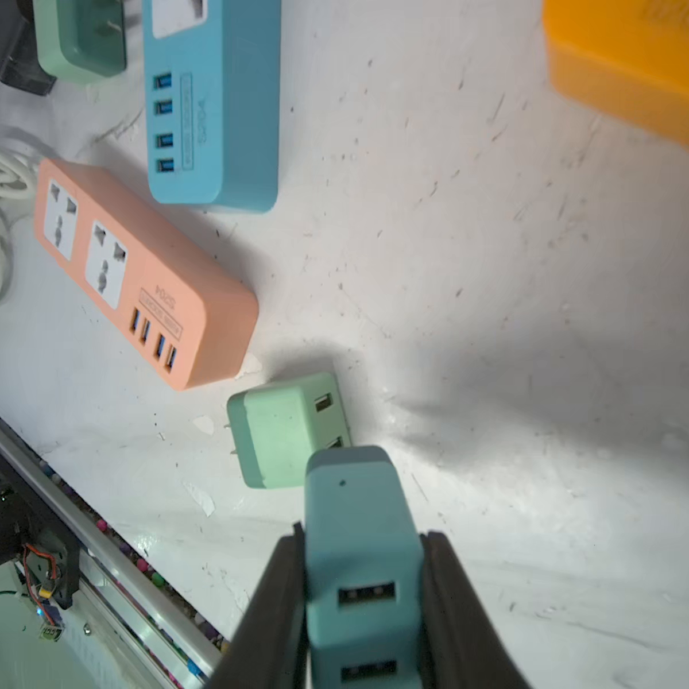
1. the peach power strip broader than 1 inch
Yes.
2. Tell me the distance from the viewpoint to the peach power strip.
7 inches.
